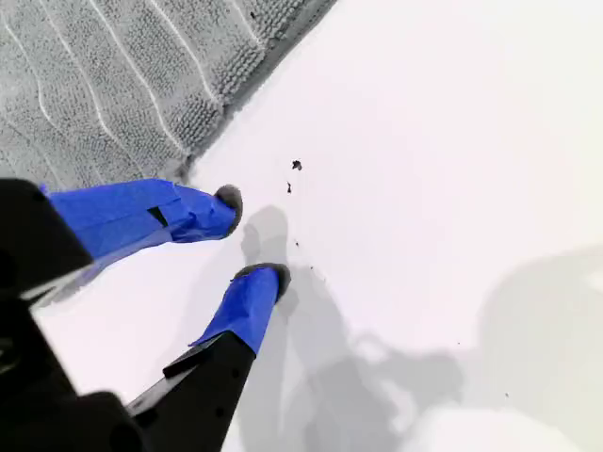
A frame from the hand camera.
towel position in the image: <94, 85>
